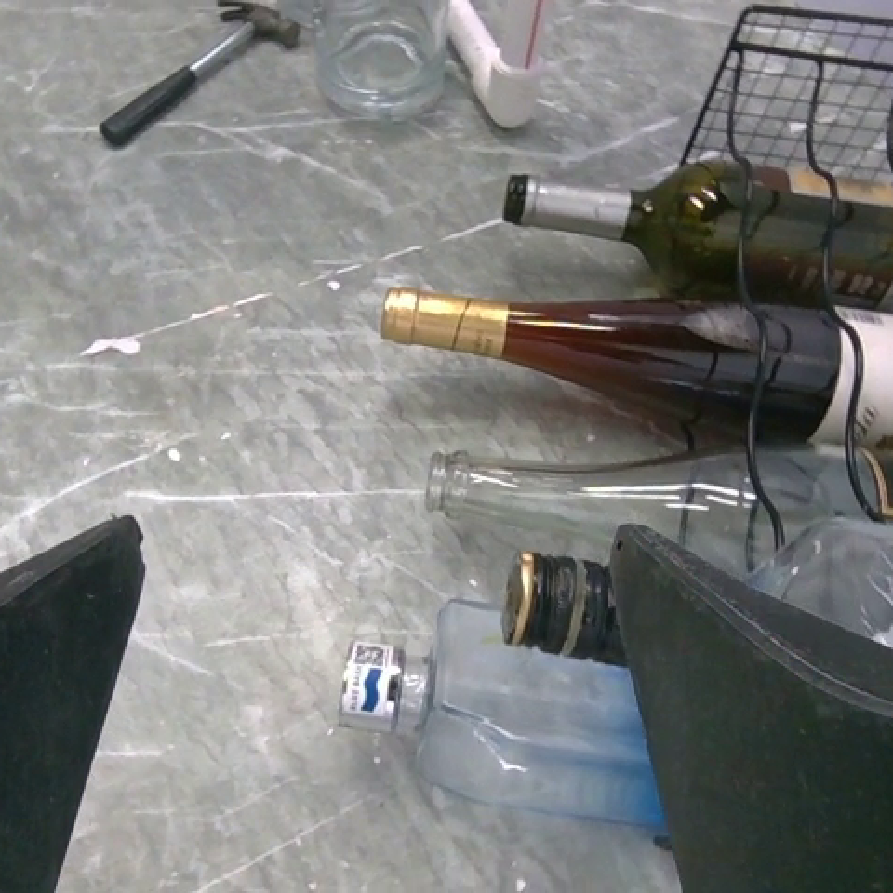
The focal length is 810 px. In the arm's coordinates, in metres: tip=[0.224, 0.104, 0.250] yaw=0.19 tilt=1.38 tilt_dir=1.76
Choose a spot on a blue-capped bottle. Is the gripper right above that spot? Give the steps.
Blue-capped bottle: at (518, 717)
Going straight down, the gripper lands at: (377, 724)
Error right in the picture ≈ 0.052 m
Error up in the picture ≈ 0.000 m
Picture right, in the arm's axes = (cos(yaw), sin(yaw)) = (cos(0.19), sin(0.19)) = (0.982, 0.189)
Picture up, in the arm's axes = (-sin(yaw), cos(yaw)) = (-0.189, 0.982)
Move = error right × picture right + error up × picture up = 0.052 × (0.982, 0.189) + 0.000 × (-0.189, 0.982) = (0.051, 0.010) m
New position = tip + move = (0.224, 0.104) + (0.051, 0.010) = (0.275, 0.114) m
Length of the move = √(0.051² + 0.010²) = 0.052 m
Lined up (within 0.02 m)? 0.052 ≥ 0.02, so no
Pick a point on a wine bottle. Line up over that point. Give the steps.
Wine bottle: at (676, 218)
Going straight down, the gripper lands at: (377, 724)
Error right in the picture ≈ 0.159 m
Error up in the picture ≈ 0.267 m
Picture right, in the arm's axes = (cos(yaw), sin(yaw)) = (cos(0.19), sin(0.19)) = (0.982, 0.189)
Picture up, in the arm's axes = (-sin(yaw), cos(yaw)) = (-0.189, 0.982)
Move = error right × picture right + error up × picture up = 0.159 × (0.982, 0.189) + 0.267 × (-0.189, 0.982) = (0.106, 0.292) m
New position = tip + move = (0.224, 0.104) + (0.106, 0.292) = (0.330, 0.396) m
Length of the move = √(0.106² + 0.292²) = 0.311 m
Lined up to begin with (within 0.02 m)? 0.311 ≥ 0.02, so no
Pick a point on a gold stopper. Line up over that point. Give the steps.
Gold stopper: at (436, 320)
Going straight down, the gripper lands at: (377, 724)
Error right in the picture ≈ 0.026 m
Error up in the picture ≈ 0.195 m
Picture right, in the arm's axes = (cos(yaw), sin(yaw)) = (cos(0.19), sin(0.19)) = (0.982, 0.189)
Picture up, in the arm's axes = (-sin(yaw), cos(yaw)) = (-0.189, 0.982)
Move = error right × picture right + error up × picture up = 0.026 × (0.982, 0.189) + 0.195 × (-0.189, 0.982) = (-0.011, 0.196) m
New position = tip + move = (0.224, 0.104) + (-0.011, 0.196) = (0.213, 0.300) m
Length of the move = √((-0.011)² + 0.196²) = 0.196 m
Lined up to begin with (within 0.02 m)? 0.196 ≥ 0.02, so no
